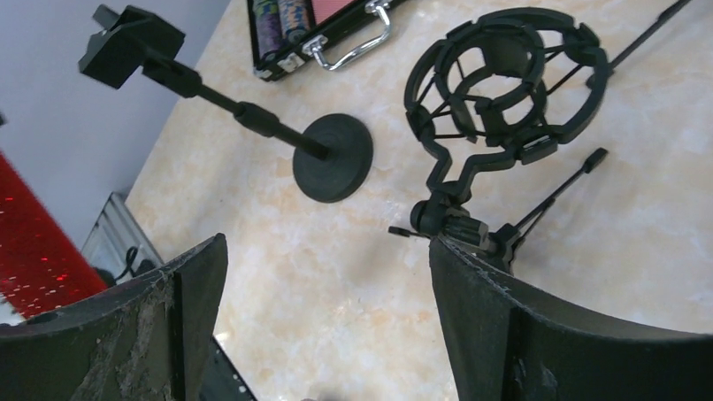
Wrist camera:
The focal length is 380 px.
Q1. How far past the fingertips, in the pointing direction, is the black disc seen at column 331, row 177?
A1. 217 millimetres

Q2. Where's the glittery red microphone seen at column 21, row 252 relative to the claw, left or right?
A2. Left

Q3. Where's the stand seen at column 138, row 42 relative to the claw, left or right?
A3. Left

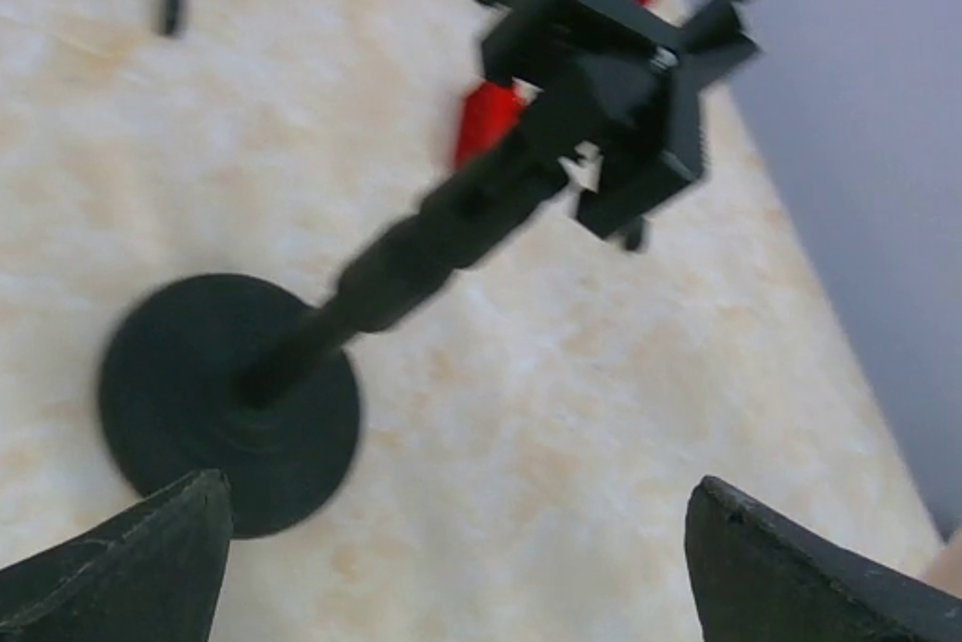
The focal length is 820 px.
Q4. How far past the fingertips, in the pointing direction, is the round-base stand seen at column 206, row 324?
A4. 146 millimetres

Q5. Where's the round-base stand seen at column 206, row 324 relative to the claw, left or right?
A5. Left

